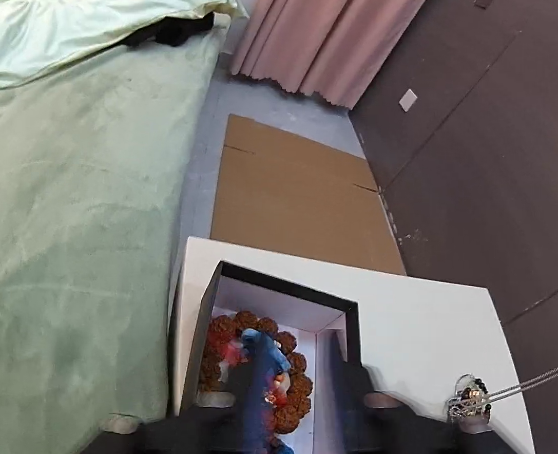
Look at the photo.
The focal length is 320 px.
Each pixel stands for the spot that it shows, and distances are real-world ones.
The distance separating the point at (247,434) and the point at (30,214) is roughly 0.263m.
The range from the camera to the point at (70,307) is 0.188m.
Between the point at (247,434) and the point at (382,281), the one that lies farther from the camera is the point at (382,281).
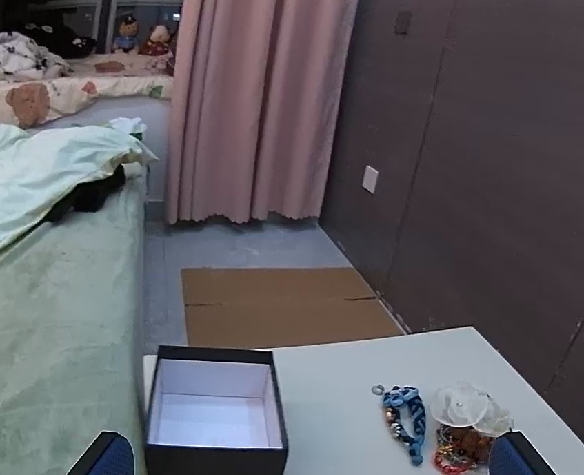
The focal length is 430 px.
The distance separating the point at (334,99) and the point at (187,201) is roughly 0.769m.
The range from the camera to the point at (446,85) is 1.166m.
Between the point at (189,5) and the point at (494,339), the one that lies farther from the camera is the point at (189,5).
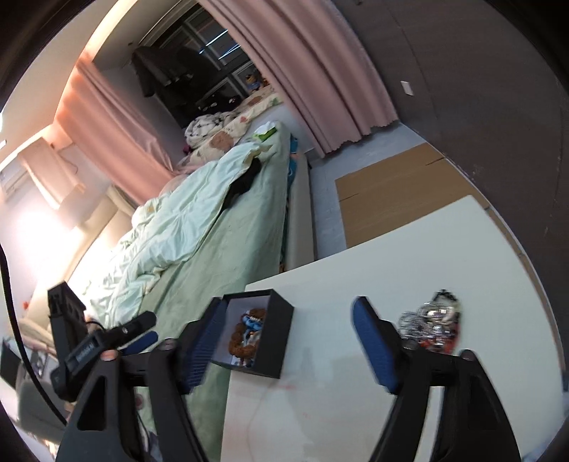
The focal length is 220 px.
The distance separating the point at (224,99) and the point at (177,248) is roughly 2.169m.
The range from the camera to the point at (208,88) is 2.002m.
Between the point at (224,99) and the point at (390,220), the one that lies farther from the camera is the point at (224,99).
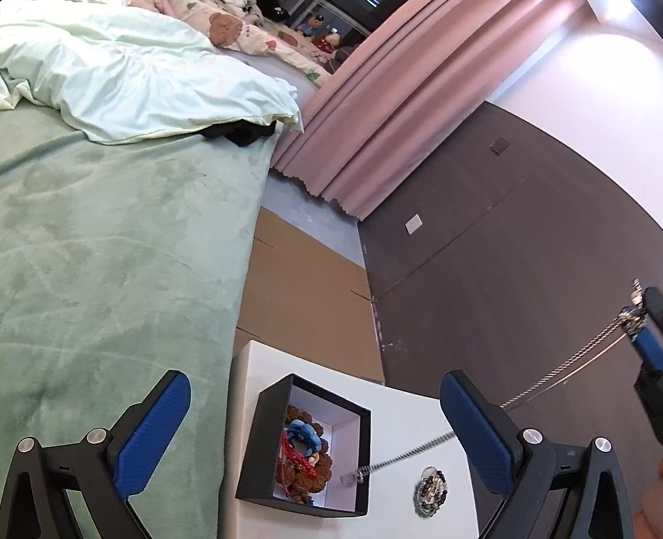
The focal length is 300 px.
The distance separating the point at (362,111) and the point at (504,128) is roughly 0.745m.
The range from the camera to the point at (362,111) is 1.376m.
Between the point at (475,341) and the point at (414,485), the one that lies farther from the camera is the point at (475,341).
